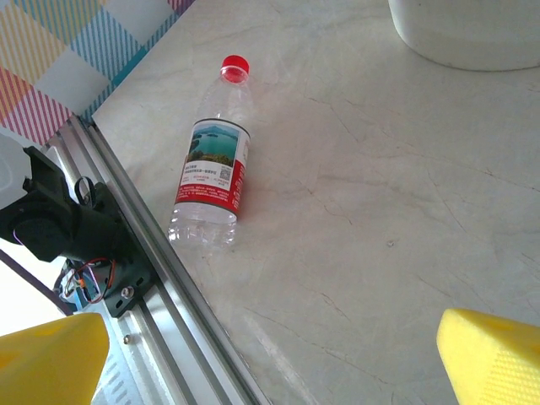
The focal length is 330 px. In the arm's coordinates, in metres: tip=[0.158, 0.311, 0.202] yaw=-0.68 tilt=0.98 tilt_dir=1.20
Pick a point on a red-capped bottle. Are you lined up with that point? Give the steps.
Red-capped bottle: pixel (211, 177)
Where the gripper would land if lowered vertically: (375, 349)
Error right in the picture: about -0.119 m
Error up in the picture: about 0.148 m
Picture right, in the arm's axes = (cos(yaw), sin(yaw)) = (cos(-0.68), sin(-0.68)) = (0.778, -0.629)
Picture up, in the arm's axes = (-sin(yaw), cos(yaw)) = (0.629, 0.778)
Move = error right * picture right + error up * picture up = -0.119 * (0.778, -0.629) + 0.148 * (0.629, 0.778) = (0.001, 0.190) m
Goal = tip + move = (0.158, 0.311) + (0.001, 0.190) = (0.159, 0.501) m
Length of the move = sqrt(0.001^2 + 0.190^2) = 0.190 m
Lined up (within 0.02 m)? 0.190 >= 0.02, so no
